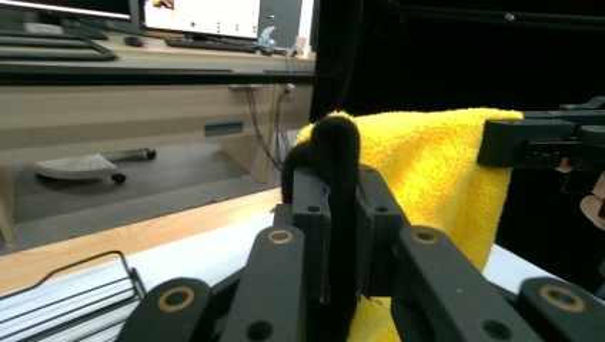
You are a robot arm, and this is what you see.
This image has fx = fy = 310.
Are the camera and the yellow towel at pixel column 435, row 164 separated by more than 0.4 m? No.
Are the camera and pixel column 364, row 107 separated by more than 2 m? No.
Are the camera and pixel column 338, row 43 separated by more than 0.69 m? Yes.
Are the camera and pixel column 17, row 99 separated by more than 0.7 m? Yes.
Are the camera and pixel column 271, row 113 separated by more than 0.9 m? Yes.
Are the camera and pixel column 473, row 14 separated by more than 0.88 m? Yes.
